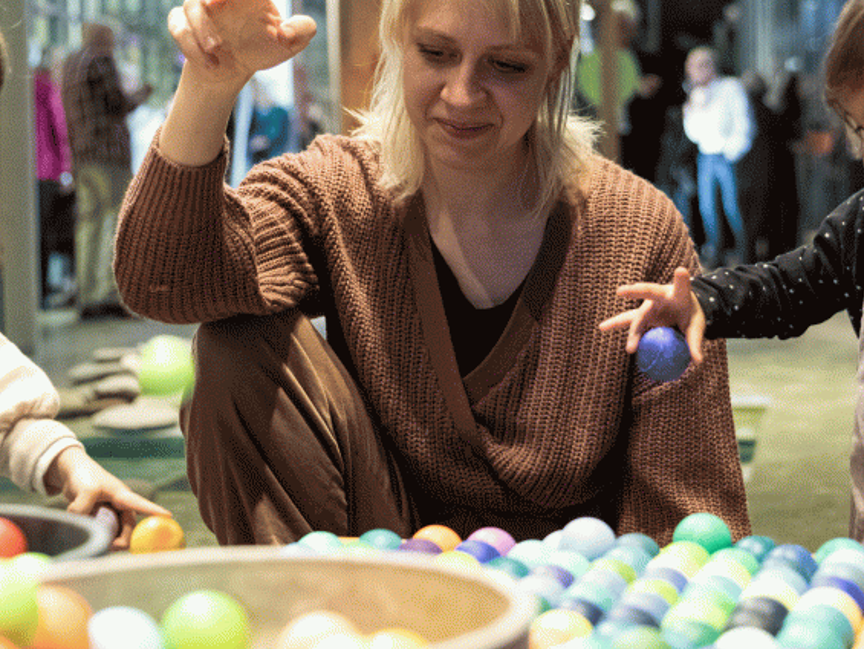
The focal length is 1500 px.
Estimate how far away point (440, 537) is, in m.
1.421
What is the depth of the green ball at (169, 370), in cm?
481.6
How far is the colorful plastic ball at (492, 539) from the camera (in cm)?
142.1
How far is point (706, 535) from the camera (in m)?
1.447
